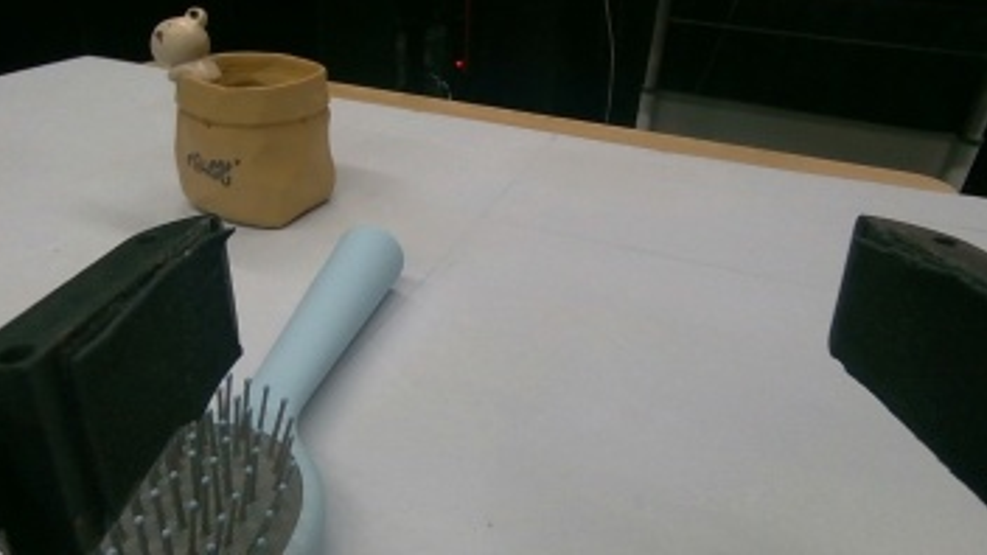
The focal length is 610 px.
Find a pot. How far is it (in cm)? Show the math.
Pixel: (253, 141)
Opposite edges: (174, 146), (328, 135)
Span in pixels = √((328 - 174)² + (146 - 135)²) = 154 px
Physical span ≈ 7.8 cm
Distance = focal length × physical span / span in pixels = 610 × 7.8 / 154 = 30.9 cm
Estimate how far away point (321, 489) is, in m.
0.166
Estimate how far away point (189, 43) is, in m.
0.293
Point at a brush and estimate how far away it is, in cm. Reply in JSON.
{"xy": [312, 346], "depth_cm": 20.9}
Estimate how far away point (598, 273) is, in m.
0.287
